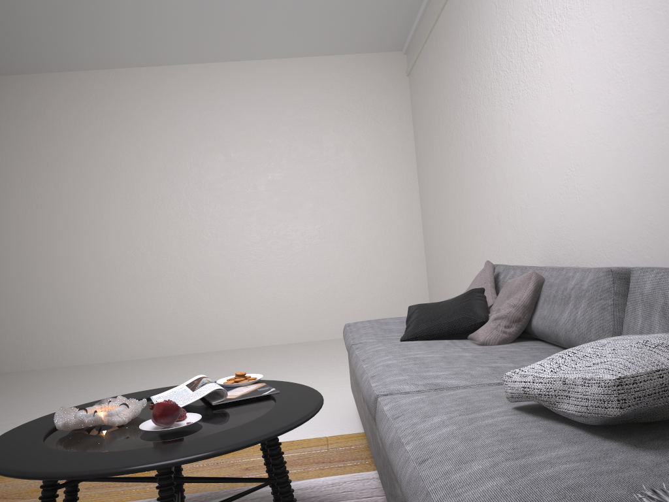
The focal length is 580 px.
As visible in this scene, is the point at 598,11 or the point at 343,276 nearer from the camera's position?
the point at 598,11

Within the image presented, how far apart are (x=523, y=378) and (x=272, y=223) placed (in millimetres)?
5372

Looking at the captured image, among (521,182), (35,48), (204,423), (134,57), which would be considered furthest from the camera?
(134,57)

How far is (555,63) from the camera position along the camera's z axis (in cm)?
292

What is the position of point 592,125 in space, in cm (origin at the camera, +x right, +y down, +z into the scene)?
(106, -57, 261)

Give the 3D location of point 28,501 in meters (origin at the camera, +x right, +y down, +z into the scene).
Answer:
(-1.33, 1.01, 2.34)

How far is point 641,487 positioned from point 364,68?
20.5 feet

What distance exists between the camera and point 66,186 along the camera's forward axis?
634 cm

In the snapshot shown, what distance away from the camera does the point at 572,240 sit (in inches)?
114

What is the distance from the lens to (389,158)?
6635 millimetres

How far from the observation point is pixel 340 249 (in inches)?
258

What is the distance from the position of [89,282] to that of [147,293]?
0.64 meters

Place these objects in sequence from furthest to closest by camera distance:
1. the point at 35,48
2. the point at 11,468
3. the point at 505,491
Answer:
the point at 35,48 > the point at 11,468 > the point at 505,491

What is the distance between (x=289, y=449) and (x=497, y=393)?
1.40m

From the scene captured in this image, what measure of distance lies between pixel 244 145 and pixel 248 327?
2.04 m

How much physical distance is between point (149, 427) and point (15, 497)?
4.13 feet

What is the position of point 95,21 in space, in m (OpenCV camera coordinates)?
(-2.37, -2.07, 5.21)

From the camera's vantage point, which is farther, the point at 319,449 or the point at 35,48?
the point at 35,48

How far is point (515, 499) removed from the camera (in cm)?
91

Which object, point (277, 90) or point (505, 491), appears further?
point (277, 90)

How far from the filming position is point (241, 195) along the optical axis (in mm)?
6489

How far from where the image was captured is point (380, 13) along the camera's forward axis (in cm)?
559

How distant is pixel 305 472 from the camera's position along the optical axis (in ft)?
7.80
